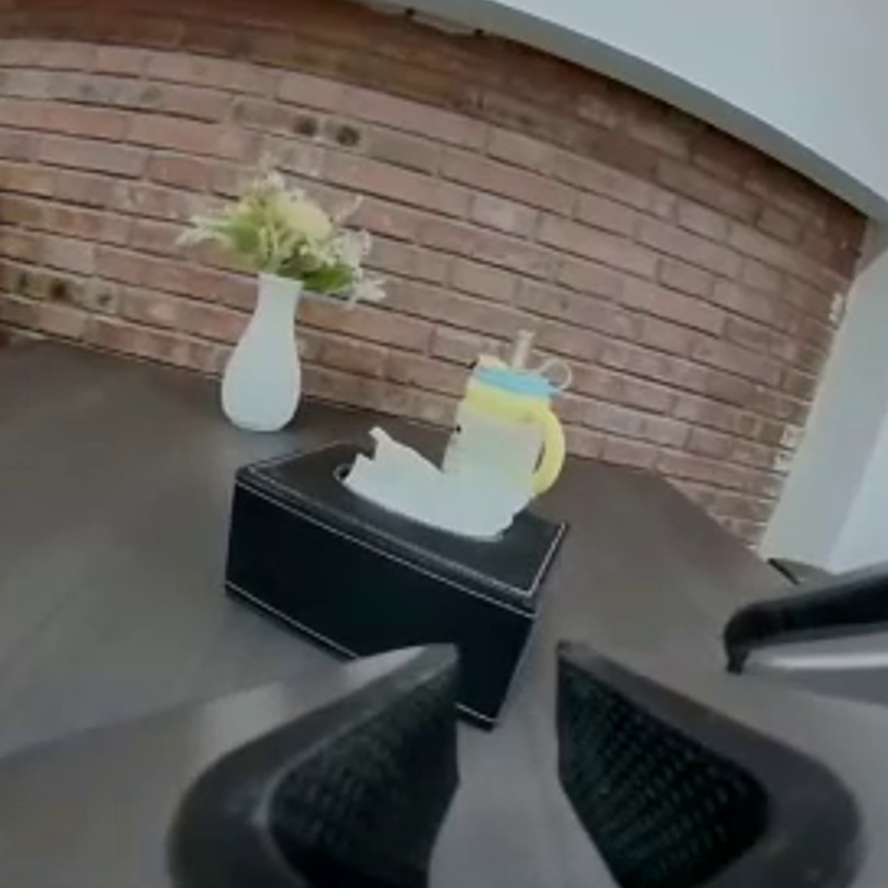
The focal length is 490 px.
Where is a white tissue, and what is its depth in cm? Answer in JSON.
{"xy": [465, 504], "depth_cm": 32.5}
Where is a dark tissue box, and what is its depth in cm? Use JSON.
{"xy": [344, 569], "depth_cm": 28.0}
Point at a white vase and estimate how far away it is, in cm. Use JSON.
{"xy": [262, 377], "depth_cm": 59.9}
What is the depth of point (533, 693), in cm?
31.3
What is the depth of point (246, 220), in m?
0.539
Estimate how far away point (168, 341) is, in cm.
74.6
